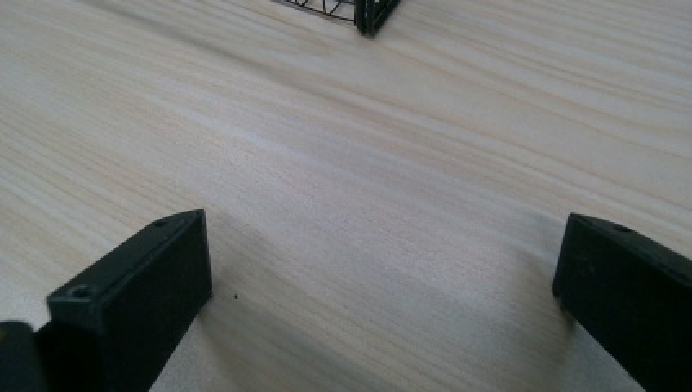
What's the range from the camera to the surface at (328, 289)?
102 mm
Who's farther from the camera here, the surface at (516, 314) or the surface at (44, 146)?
The surface at (44, 146)
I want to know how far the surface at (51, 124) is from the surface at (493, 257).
164 mm
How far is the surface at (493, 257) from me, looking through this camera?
106 mm
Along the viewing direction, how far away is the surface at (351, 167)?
121 mm
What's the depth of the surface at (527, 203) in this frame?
114 mm
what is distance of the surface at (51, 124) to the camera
133 mm
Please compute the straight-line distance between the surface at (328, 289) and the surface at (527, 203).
69 mm
